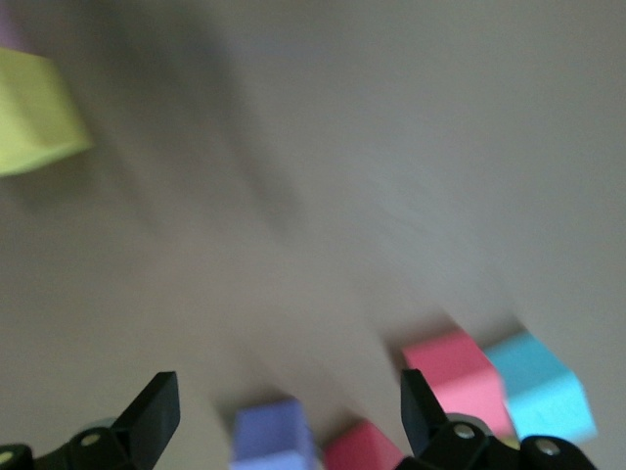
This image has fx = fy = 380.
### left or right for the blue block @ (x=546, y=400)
Right

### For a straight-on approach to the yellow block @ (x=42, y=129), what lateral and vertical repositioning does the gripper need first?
Left 6.3 in, up 4.6 in

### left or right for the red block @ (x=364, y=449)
Right

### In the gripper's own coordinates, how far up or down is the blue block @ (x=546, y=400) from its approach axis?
Down 3.4 in

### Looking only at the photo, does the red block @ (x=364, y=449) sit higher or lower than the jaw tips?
Lower

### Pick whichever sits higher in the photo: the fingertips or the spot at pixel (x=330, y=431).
The fingertips

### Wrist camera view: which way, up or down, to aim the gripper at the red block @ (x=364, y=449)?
Down

